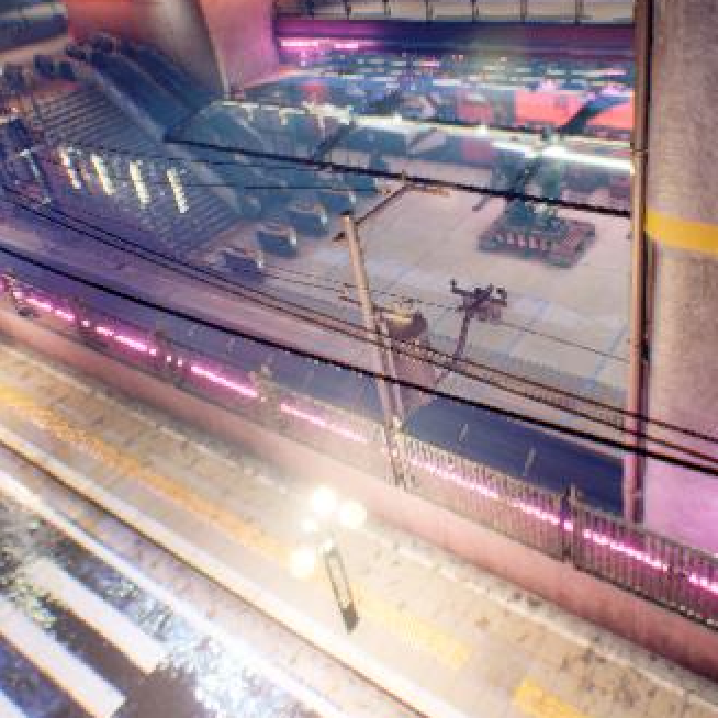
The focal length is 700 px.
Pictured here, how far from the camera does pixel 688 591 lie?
25.2ft

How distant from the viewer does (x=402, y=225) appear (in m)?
31.1

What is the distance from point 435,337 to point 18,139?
23.5m

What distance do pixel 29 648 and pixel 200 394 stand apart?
4245 mm

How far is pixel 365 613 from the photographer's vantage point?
10.1 m

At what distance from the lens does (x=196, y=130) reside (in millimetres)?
35829

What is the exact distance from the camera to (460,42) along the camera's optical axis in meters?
30.7

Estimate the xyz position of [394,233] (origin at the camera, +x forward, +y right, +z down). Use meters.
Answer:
(30.57, 1.62, -5.65)

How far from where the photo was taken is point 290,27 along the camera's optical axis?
36.4 metres

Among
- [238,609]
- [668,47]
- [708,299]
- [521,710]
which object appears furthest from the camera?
[238,609]

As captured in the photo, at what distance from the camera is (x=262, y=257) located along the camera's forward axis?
2887cm

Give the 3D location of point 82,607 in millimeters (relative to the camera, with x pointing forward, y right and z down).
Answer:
(11425, -4032, 3564)

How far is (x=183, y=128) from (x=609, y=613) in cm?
2307

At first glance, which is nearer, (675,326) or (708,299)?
(708,299)

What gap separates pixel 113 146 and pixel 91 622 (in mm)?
28107

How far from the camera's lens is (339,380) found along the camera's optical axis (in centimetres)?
2484

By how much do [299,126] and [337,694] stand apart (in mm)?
36090

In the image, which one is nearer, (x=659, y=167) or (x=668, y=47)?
(x=668, y=47)

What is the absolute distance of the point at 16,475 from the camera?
14.0 metres

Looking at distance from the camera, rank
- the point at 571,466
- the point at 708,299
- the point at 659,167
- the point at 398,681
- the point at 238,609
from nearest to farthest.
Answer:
1. the point at 659,167
2. the point at 708,299
3. the point at 398,681
4. the point at 238,609
5. the point at 571,466

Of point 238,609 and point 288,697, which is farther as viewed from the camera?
point 238,609

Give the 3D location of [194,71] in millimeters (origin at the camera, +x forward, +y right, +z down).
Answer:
(36947, -8791, -15603)

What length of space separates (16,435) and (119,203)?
1995cm
